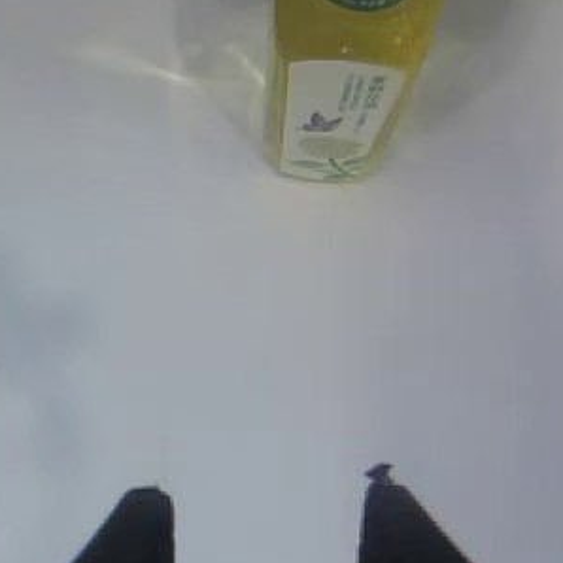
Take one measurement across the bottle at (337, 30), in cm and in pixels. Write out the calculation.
Real size ≈ 5.7 cm
Opposite edges: (275, 26), (431, 37)
Size in pixels = √((431 − 275)² + (37 − 26)²) = 156 px
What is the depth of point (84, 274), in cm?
45.1
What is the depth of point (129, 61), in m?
0.48
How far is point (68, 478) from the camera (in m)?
0.43
